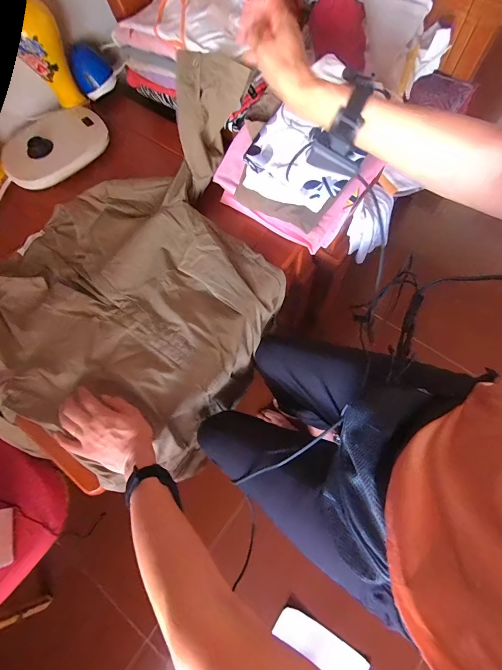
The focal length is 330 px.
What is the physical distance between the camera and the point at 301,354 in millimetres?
621

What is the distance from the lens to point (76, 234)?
633 mm

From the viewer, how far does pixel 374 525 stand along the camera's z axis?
389mm

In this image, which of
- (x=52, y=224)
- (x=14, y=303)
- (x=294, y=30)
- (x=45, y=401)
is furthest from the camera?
(x=52, y=224)

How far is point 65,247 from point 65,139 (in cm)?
25.3

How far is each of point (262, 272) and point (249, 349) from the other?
0.151 meters

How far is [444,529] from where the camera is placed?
25.1 centimetres

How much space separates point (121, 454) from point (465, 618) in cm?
42.2

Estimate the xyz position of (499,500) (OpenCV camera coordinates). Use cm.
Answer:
(16.5, 10.9, 21.6)

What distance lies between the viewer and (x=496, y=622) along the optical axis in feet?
0.576

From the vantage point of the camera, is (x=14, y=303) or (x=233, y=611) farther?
(x=14, y=303)

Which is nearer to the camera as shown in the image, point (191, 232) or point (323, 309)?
point (191, 232)

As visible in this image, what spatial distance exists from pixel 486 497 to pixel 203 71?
2.179 ft

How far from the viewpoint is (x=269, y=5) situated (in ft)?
1.260

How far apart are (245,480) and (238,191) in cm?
49.8

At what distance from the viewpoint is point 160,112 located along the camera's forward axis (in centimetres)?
72.3

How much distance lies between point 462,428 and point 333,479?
199 millimetres

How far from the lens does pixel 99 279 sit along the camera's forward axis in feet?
1.882

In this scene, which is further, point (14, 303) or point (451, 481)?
point (14, 303)

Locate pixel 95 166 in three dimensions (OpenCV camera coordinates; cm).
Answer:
(-33.5, -36.5, 70.0)

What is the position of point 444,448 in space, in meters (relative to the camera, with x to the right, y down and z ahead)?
(0.189, 0.111, 0.318)

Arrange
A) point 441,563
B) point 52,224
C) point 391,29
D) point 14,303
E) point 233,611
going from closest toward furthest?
1. point 441,563
2. point 233,611
3. point 14,303
4. point 52,224
5. point 391,29

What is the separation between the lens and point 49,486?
64.8cm
